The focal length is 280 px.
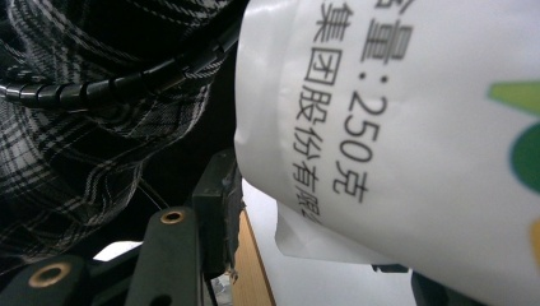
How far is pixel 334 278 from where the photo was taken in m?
0.21

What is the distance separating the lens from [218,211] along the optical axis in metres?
0.08

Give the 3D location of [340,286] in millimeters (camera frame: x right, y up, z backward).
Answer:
(53, -99, -204)

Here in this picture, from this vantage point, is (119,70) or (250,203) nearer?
(119,70)

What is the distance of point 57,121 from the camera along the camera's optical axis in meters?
0.14

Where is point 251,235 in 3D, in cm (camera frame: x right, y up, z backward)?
(-2.0, -9.2, -30.8)

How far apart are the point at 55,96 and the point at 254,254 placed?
0.22m

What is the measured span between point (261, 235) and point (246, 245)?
25mm

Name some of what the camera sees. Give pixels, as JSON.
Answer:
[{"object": "pouch", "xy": [408, 128]}]

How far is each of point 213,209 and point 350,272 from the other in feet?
0.56

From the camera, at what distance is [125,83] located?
122 mm

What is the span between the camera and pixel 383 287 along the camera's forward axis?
7.54 inches

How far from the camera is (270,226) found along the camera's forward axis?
0.29 metres

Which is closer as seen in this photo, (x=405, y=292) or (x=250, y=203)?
(x=405, y=292)

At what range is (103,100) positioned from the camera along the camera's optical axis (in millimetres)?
123

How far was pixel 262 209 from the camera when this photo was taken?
12.84 inches
